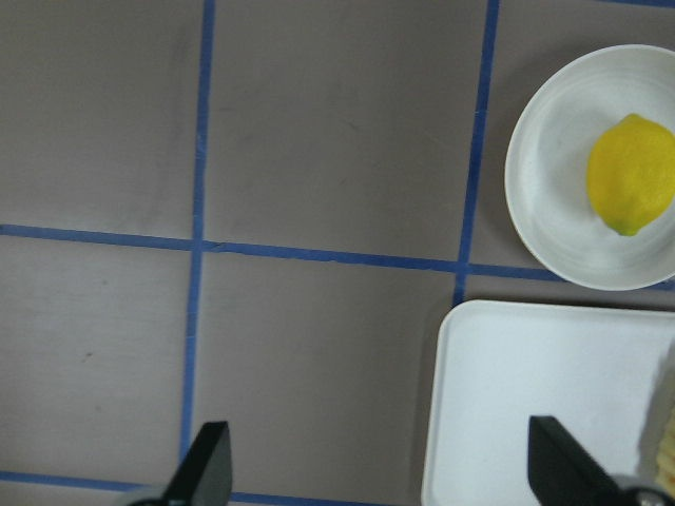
In the left-right direction, how far is the lemon seen at [631, 160] from the fingers? I need it in cm.
Right 20.9 centimeters.

Looking at this wrist-camera photo, should the end effector go up or down to be pointed right at the lemon seen at [631, 160]?
Up.

Report the distance the lemon seen at [631, 160] lies ahead of the fingertips along the gripper's heading. I need it in cm.
22.6 centimeters.

